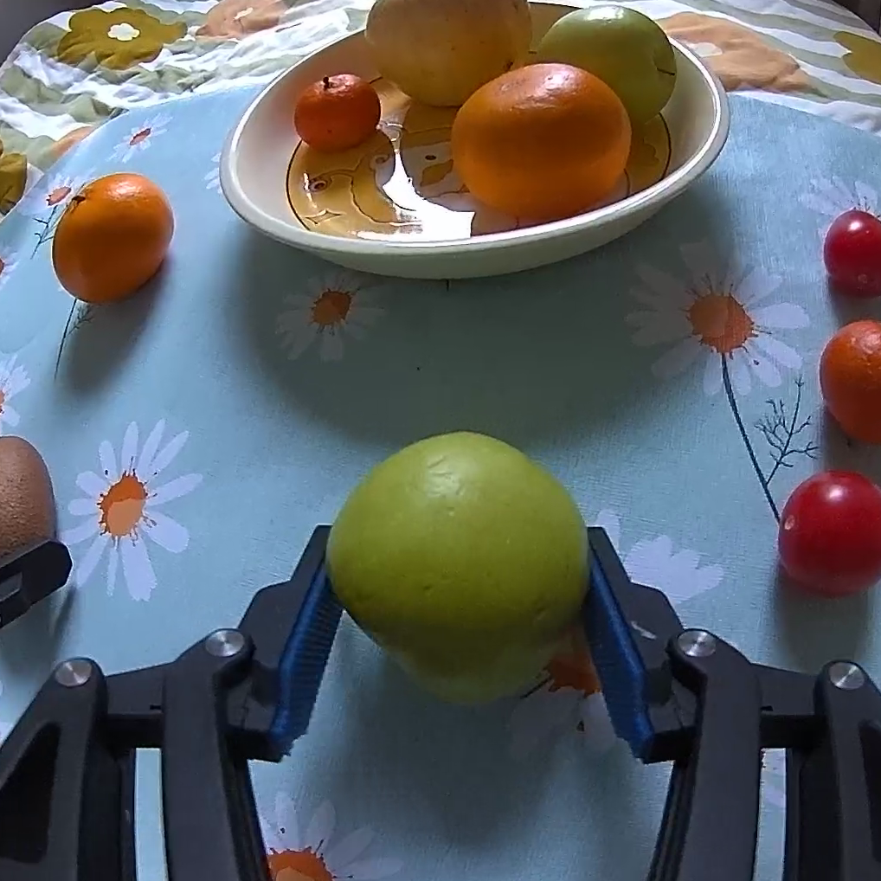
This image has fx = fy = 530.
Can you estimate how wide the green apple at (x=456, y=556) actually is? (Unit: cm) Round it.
Maybe 5 centimeters.
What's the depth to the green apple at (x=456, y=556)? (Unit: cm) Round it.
It's roughly 8 centimeters from the lens.
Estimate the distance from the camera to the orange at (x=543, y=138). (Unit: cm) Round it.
The camera is 14 centimeters from the orange at (x=543, y=138).
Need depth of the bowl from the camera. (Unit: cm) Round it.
Somewhere near 19 centimeters.
